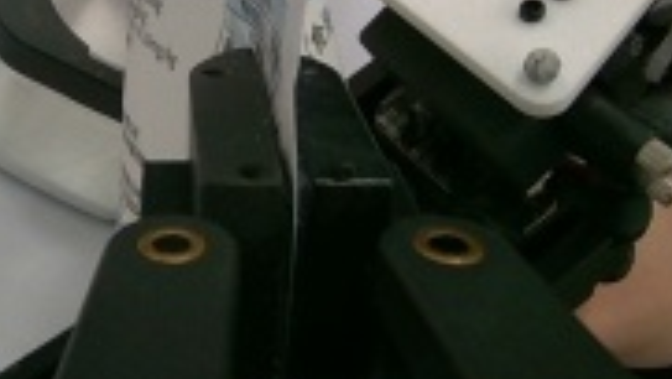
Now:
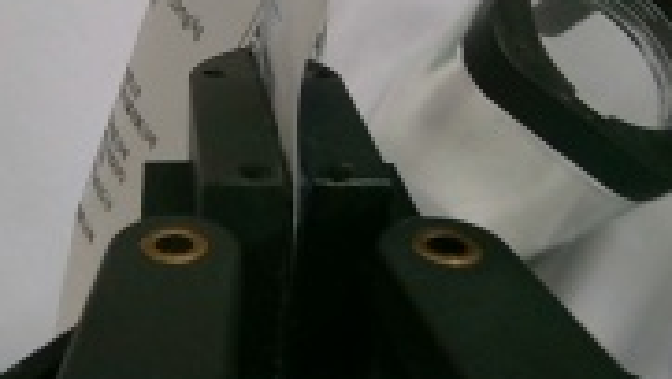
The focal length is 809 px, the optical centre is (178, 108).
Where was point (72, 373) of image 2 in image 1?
on the gripper
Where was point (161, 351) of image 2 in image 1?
on the gripper
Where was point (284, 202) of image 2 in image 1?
on the gripper
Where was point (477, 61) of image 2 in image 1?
out of view
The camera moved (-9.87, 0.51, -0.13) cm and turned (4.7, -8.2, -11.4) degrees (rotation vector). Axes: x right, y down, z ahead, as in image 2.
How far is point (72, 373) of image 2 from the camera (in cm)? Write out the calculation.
Same point in image 1: it moves with the camera, so can't triangulate
Depth ≈ 5.9 cm
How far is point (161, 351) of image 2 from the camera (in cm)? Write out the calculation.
Same point in image 1: it moves with the camera, so can't triangulate
Depth ≈ 6.2 cm
